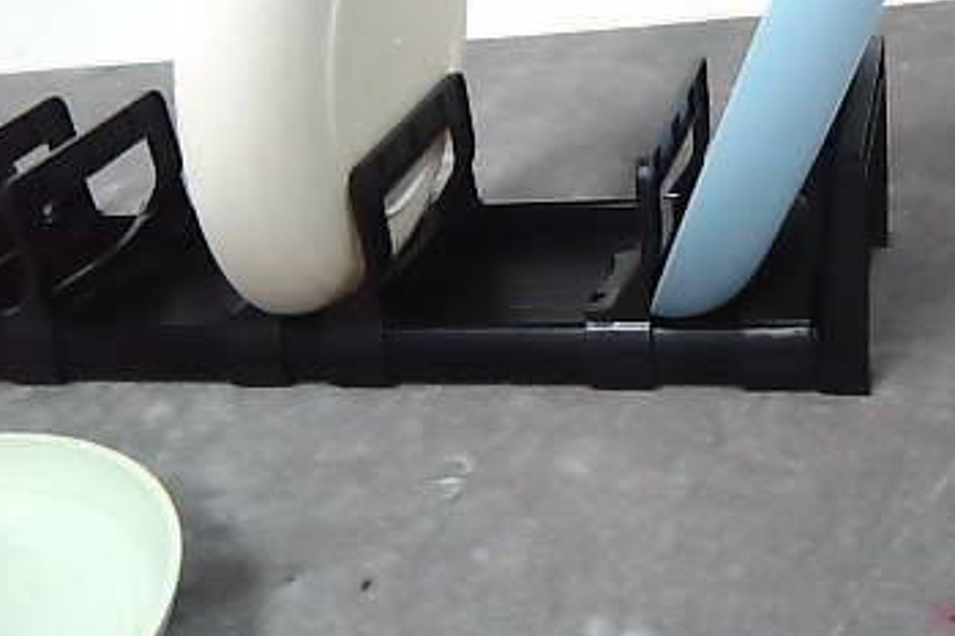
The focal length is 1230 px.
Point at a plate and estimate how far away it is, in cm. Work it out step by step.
Position in the image: (806, 47)
Edge pixels: (758, 25), (854, 65)
Span in pixels = √((854 - 758)² + (65 - 25)²) = 104 px
Actual span ≈ 2.8 cm
Distance = focal length · actual span / span in pixels = 1230 · 2.8 / 104 = 33.1 cm
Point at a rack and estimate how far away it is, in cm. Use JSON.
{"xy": [12, 279], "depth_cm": 49.5}
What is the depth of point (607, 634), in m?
0.315
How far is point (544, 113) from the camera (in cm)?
66.7
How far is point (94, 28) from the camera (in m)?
0.872
